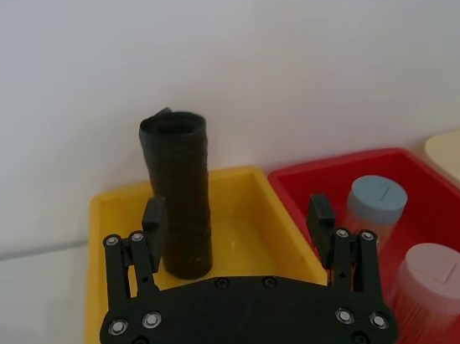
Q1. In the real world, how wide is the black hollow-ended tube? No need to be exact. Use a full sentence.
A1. The true width of the black hollow-ended tube is 0.05 metres.

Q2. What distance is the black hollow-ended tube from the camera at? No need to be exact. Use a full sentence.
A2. The image puts the black hollow-ended tube at a depth of 0.26 metres.

